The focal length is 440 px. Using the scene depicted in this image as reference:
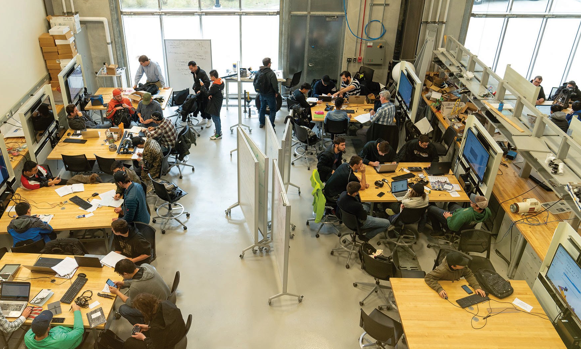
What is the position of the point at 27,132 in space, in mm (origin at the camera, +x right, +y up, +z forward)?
(-3845, 616, 6099)

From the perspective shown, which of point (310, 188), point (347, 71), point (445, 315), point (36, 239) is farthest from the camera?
point (347, 71)

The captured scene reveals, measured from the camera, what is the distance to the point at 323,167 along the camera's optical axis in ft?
22.1

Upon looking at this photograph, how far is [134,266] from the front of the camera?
176 inches

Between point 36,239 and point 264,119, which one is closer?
point 36,239

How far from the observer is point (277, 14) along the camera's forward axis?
9911 millimetres

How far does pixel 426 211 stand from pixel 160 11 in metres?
7.23

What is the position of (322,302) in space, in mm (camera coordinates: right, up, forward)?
(390, -1615, 5594)

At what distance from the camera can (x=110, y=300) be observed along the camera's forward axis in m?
4.55

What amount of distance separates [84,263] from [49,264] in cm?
37

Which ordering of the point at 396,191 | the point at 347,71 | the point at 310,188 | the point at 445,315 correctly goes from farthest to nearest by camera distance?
1. the point at 347,71
2. the point at 310,188
3. the point at 396,191
4. the point at 445,315

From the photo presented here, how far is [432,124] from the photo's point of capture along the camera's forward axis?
29.7 ft

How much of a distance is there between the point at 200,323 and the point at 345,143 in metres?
4.68

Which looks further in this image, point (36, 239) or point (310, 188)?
point (310, 188)

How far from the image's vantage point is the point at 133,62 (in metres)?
10.2

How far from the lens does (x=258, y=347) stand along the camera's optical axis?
500cm

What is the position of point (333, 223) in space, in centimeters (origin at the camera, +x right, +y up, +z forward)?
(66, -76, 693)

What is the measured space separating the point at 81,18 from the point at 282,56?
465cm

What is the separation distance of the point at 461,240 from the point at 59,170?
6605mm

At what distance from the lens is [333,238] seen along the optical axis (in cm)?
667

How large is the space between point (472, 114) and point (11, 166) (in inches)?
275

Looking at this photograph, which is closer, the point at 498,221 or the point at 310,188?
the point at 498,221

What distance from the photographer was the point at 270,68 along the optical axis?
9.18 metres
